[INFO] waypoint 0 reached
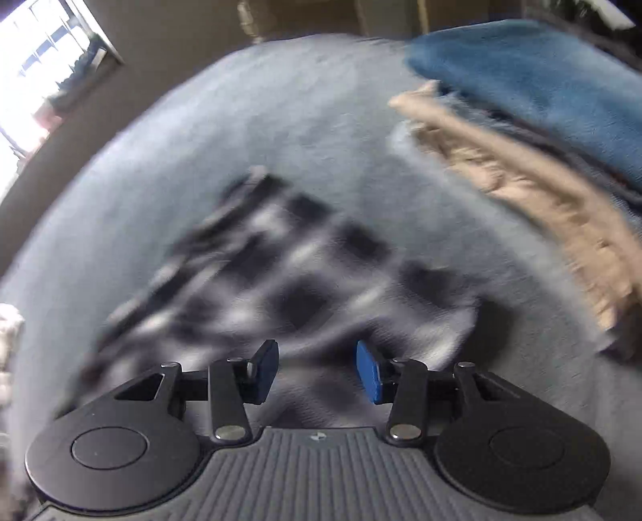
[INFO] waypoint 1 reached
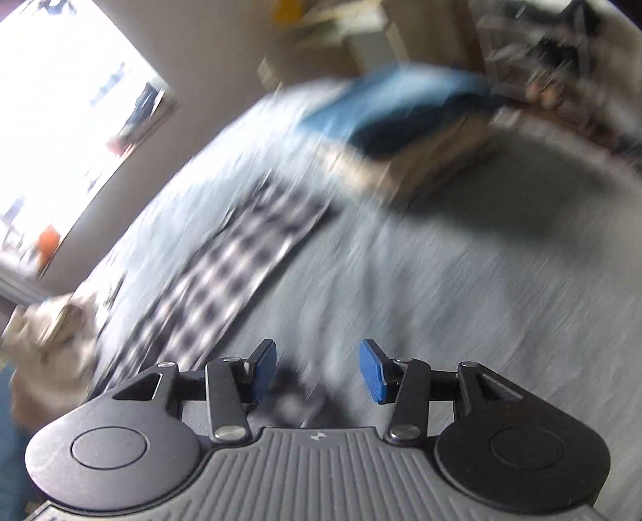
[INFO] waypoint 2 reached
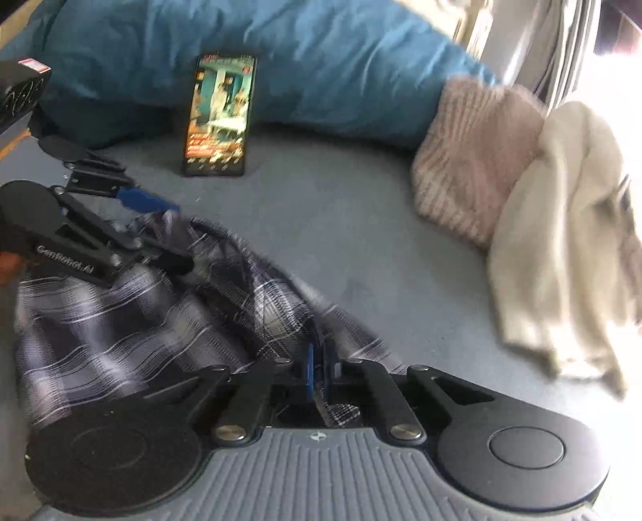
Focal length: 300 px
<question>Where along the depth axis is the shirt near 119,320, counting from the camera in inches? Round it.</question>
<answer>6</answer>
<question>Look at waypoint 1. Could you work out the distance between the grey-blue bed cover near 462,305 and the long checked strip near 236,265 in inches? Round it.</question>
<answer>13</answer>
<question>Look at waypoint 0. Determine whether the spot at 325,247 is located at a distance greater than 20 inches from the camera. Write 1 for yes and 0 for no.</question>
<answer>0</answer>
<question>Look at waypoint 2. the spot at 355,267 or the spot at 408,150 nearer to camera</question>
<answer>spot at 355,267</answer>
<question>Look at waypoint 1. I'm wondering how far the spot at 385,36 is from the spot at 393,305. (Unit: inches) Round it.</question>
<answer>48</answer>
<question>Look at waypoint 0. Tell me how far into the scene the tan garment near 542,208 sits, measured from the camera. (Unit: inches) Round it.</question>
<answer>5</answer>
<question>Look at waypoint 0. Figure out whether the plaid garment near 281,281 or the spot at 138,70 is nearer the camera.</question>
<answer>plaid garment near 281,281</answer>
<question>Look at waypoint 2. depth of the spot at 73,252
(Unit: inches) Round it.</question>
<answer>4</answer>
